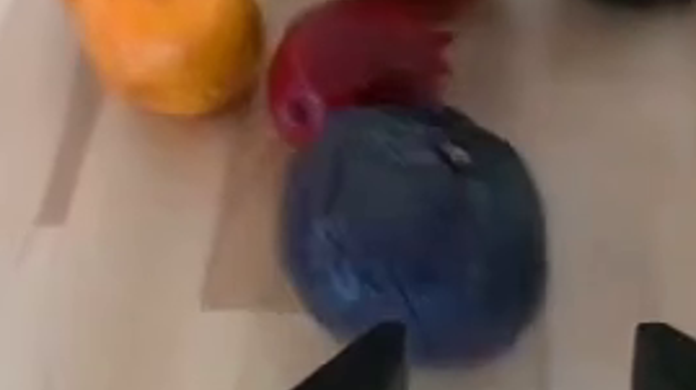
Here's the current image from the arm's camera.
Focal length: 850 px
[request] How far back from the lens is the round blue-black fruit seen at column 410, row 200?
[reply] 17.0 centimetres
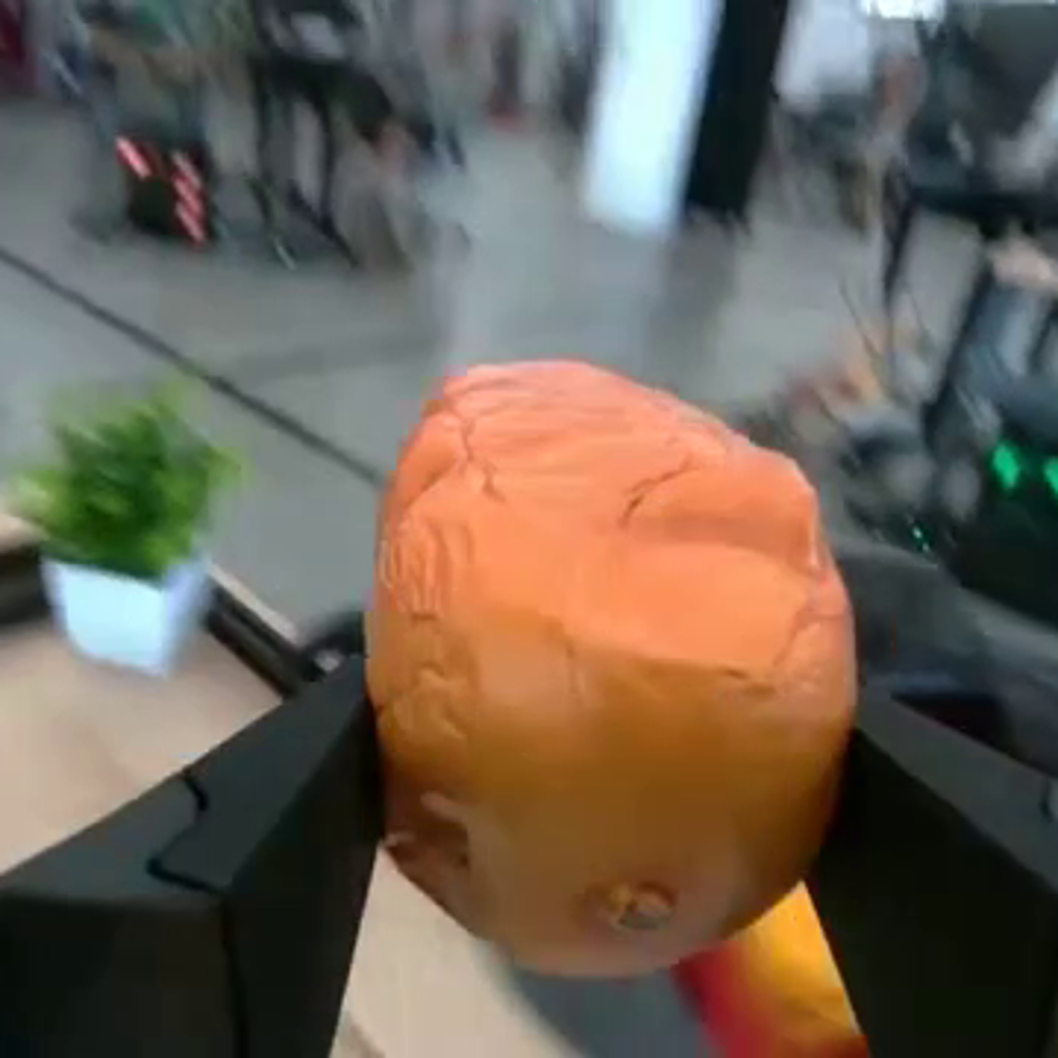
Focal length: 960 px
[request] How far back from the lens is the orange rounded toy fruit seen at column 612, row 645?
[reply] 8.0 centimetres
